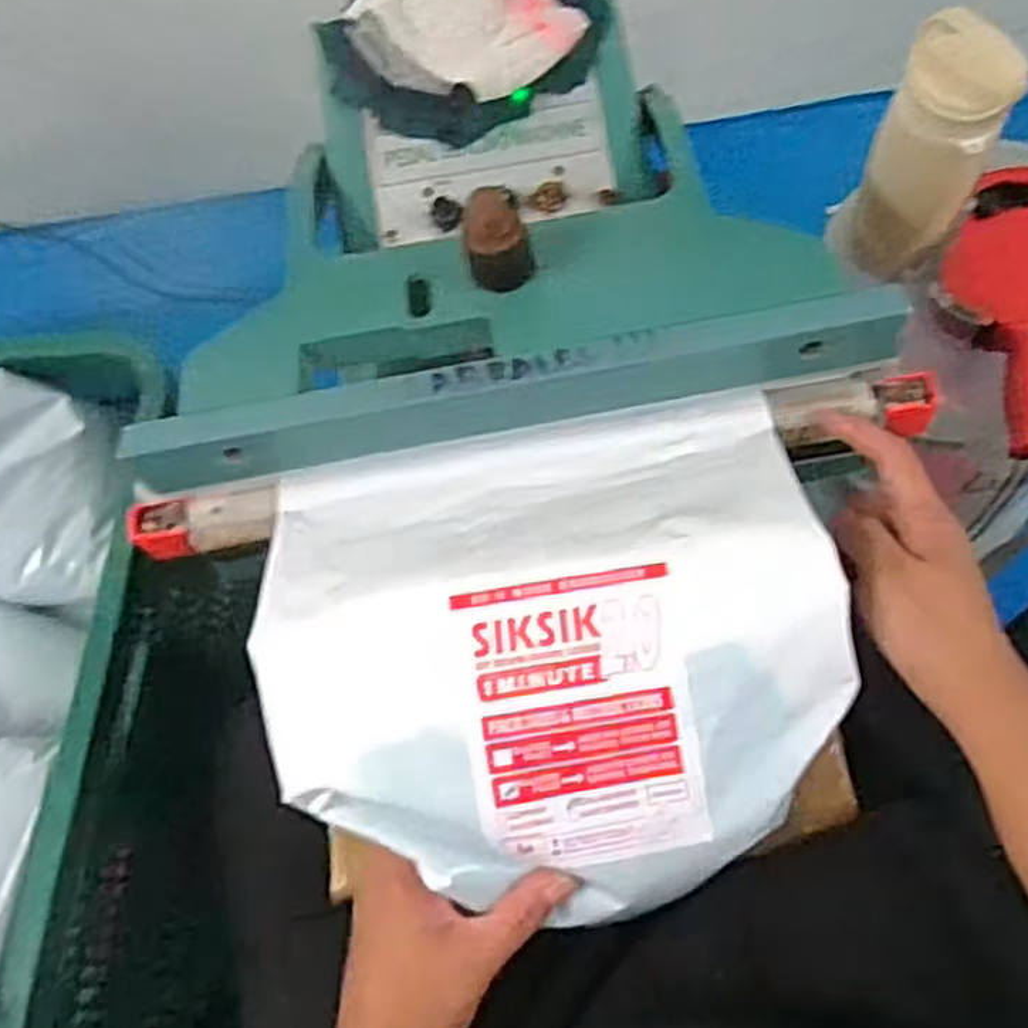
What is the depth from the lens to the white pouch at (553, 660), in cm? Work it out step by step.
Opposite edges: (248, 657), (858, 660)
Real size parallel to the image plane ≈ 27.6 cm
Apparent size = √((858 − 248)² + (660 − 657)²) = 610 px
Focal length ≈ 950 px
Depth = focal length × real size / apparent size = 950 × 27.6 / 610 = 43.0 cm
